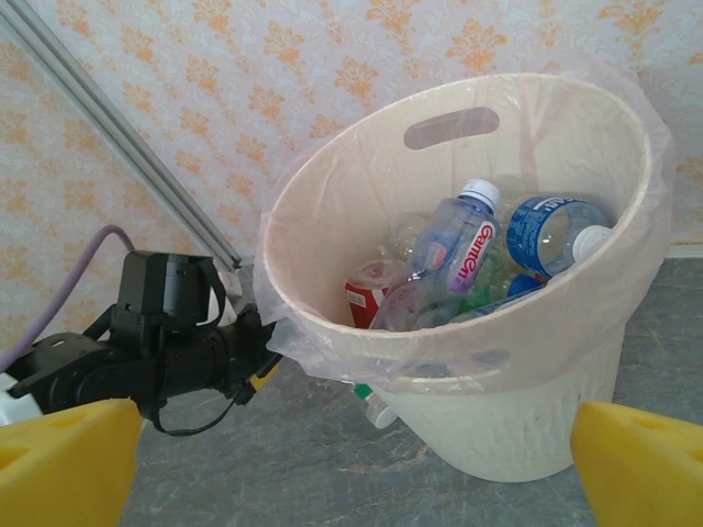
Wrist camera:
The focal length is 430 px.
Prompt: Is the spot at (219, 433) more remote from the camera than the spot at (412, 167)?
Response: yes

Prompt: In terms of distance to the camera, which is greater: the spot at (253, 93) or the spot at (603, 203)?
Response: the spot at (253, 93)

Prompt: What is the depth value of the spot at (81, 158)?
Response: 665 millimeters

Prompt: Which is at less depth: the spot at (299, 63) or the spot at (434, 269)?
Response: the spot at (434, 269)

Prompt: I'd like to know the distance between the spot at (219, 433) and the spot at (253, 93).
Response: 472 millimeters

